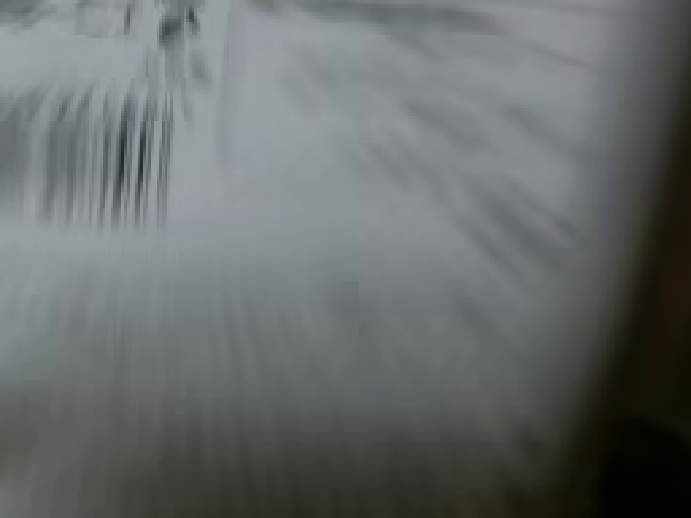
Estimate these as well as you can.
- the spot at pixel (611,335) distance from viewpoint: 0.145 m
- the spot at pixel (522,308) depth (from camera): 0.142 m
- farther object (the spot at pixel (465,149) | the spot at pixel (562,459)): The spot at pixel (562,459)
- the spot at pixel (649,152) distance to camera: 0.134 m
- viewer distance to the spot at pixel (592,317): 0.143 m
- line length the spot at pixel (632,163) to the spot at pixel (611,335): 0.027 m
